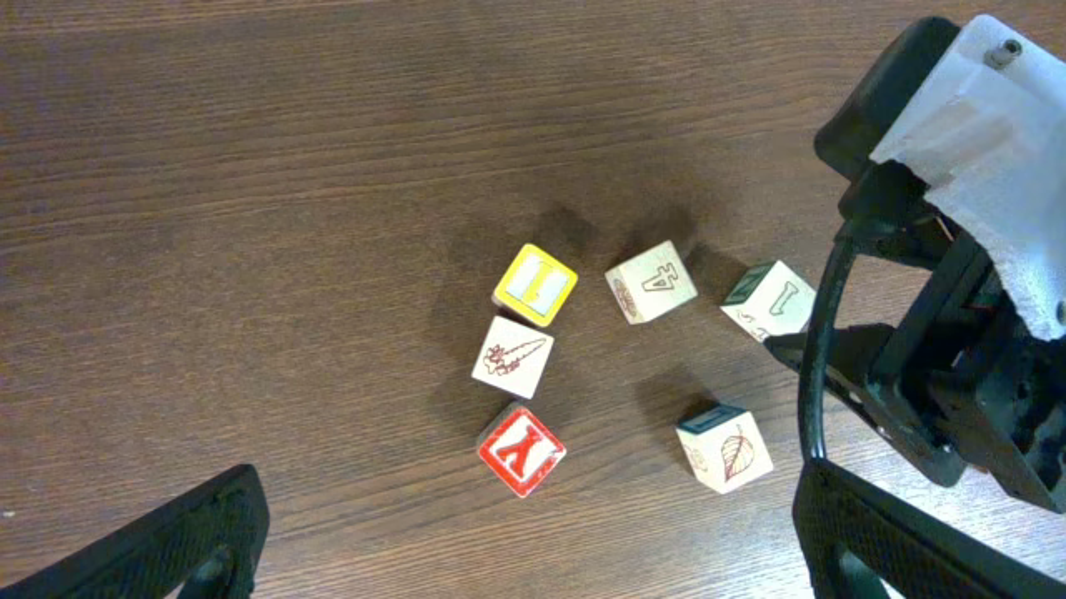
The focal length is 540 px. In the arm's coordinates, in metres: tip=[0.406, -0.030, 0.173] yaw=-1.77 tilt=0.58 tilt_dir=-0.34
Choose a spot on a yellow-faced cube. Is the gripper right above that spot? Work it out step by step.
Yellow-faced cube: at (535, 288)
Going straight down, the gripper lands at: (501, 415)
Error right in the picture: about 0.015 m
Error up in the picture: about 0.059 m
Picture right, in the arm's axes = (cos(yaw), sin(yaw)) = (cos(-1.77), sin(-1.77)) = (-0.198, -0.980)
Picture up, in the arm's axes = (-sin(yaw), cos(yaw)) = (0.980, -0.198)
Move = error right * picture right + error up * picture up = 0.015 * (-0.198, -0.980) + 0.059 * (0.980, -0.198) = (0.055, -0.026) m
New position = tip + move = (0.406, -0.030) + (0.055, -0.026) = (0.461, -0.056) m
Distance to move = sqrt(0.055^2 + (-0.026)^2) = 0.061 m
Lined up (within 0.02 m)? 0.061 >= 0.02, so no
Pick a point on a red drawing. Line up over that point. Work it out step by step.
Red drawing: at (497, 365)
Going straight down, the gripper lands at: (501, 415)
Error right in the picture: about -0.003 m
Error up in the picture: about 0.023 m
Picture right, in the arm's axes = (cos(yaw), sin(yaw)) = (cos(-1.77), sin(-1.77)) = (-0.198, -0.980)
Picture up, in the arm's axes = (-sin(yaw), cos(yaw)) = (0.980, -0.198)
Move = error right * picture right + error up * picture up = -0.003 * (-0.198, -0.980) + 0.023 * (0.980, -0.198) = (0.023, -0.002) m
New position = tip + move = (0.406, -0.030) + (0.023, -0.002) = (0.429, -0.032) m
Distance to move = sqrt(0.023^2 + (-0.002)^2) = 0.023 m
Lined up to begin with (within 0.02 m)? 0.023 >= 0.02, so no
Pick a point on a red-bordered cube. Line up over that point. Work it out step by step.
Red-bordered cube: at (520, 448)
Going straight down, the gripper lands at: (501, 415)
Error right in the picture: about 0.009 m
Error up in the picture: about -0.014 m
Picture right, in the arm's axes = (cos(yaw), sin(yaw)) = (cos(-1.77), sin(-1.77)) = (-0.198, -0.980)
Picture up, in the arm's axes = (-sin(yaw), cos(yaw)) = (0.980, -0.198)
Move = error right * picture right + error up * picture up = 0.009 * (-0.198, -0.980) + (-0.014) * (0.980, -0.198) = (-0.016, -0.006) m
New position = tip + move = (0.406, -0.030) + (-0.016, -0.006) = (0.390, -0.036) m
Distance to move = sqrt((-0.016)^2 + (-0.006)^2) = 0.017 m
Lined up to begin with (within 0.02 m)? 0.017 < 0.02, so yes
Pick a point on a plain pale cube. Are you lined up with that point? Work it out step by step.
Plain pale cube: at (650, 282)
Going straight down, the gripper lands at: (501, 415)
Error right in the picture: about 0.070 m
Error up in the picture: about 0.064 m
Picture right, in the arm's axes = (cos(yaw), sin(yaw)) = (cos(-1.77), sin(-1.77)) = (-0.198, -0.980)
Picture up, in the arm's axes = (-sin(yaw), cos(yaw)) = (0.980, -0.198)
Move = error right * picture right + error up * picture up = 0.070 * (-0.198, -0.980) + 0.064 * (0.980, -0.198) = (0.049, -0.081) m
New position = tip + move = (0.406, -0.030) + (0.049, -0.081) = (0.455, -0.111) m
Distance to move = sqrt(0.049^2 + (-0.081)^2) = 0.095 m
Lined up (within 0.02 m)? 0.095 >= 0.02, so no
